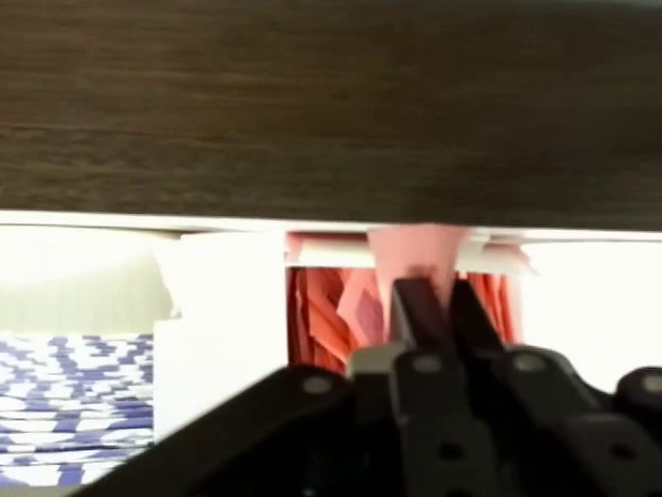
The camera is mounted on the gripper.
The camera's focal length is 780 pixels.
Question: Depth comparison between the spot at pixel (142, 426) and the spot at pixel (26, 160): which is farther? Answer in a sentence.
Answer: Given the spot at pixel (142, 426) and the spot at pixel (26, 160), the farther one from the lens is the spot at pixel (142, 426).

Question: How far into the scene is the pink packet at (418, 251), counting from the camera, in centimetres? Answer in a sentence.
Answer: The pink packet at (418, 251) appears at a camera distance of 18.1 cm.

Question: Could you estimate how far the spot at pixel (276, 31) is from the camera, in centimetres? Answer in a sentence.
Answer: In this image, the depth of the spot at pixel (276, 31) is roughly 18.7 cm.

